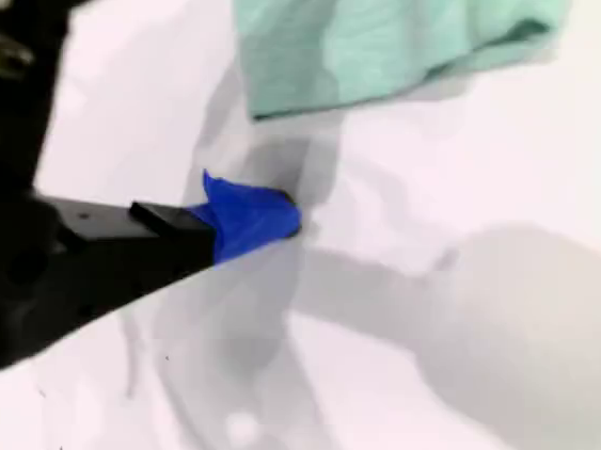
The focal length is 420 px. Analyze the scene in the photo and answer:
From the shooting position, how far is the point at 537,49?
2.55 inches

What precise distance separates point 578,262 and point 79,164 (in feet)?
0.462

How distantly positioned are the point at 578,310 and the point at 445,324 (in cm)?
2.1

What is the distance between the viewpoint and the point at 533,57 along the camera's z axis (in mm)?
65

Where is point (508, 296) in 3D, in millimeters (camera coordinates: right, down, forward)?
(34, 12, 68)

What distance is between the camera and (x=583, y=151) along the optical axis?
0.203ft

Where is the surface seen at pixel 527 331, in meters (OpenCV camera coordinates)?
(0.037, 0.017, 0.067)

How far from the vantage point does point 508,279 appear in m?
0.068

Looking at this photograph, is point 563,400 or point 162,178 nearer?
point 563,400

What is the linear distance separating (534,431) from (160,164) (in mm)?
105

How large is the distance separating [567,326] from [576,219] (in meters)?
0.017

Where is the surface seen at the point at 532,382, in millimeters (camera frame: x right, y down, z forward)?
(38, 26, 67)

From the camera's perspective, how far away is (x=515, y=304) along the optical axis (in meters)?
0.068

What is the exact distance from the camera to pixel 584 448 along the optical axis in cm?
6.3

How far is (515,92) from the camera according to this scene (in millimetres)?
67

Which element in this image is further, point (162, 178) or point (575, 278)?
point (162, 178)

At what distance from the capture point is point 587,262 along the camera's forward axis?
0.062 meters

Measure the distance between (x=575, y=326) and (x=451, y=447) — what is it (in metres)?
0.031

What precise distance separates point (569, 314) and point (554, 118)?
0.099 feet

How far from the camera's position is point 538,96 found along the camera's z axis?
2.56 inches
